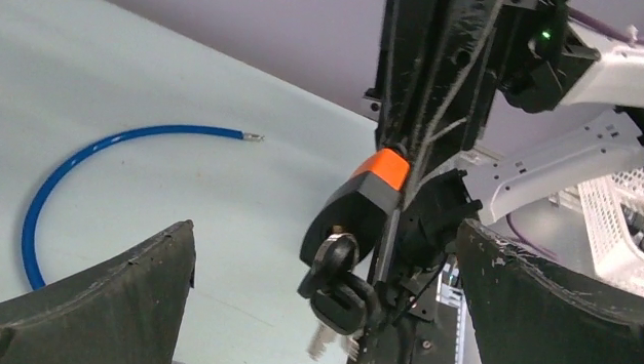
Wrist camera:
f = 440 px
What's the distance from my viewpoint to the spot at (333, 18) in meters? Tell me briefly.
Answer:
Somewhere near 0.749 m.
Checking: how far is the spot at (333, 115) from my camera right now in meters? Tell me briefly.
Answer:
Roughly 0.783 m.
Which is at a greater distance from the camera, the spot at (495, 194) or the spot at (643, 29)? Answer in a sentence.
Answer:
The spot at (643, 29), it's more distant.
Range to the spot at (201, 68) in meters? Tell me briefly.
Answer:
0.751 m or so.
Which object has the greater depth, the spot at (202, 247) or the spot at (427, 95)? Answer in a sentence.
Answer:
That's the spot at (202, 247).
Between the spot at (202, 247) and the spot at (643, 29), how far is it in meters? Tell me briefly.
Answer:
Straight line: 0.693 m.
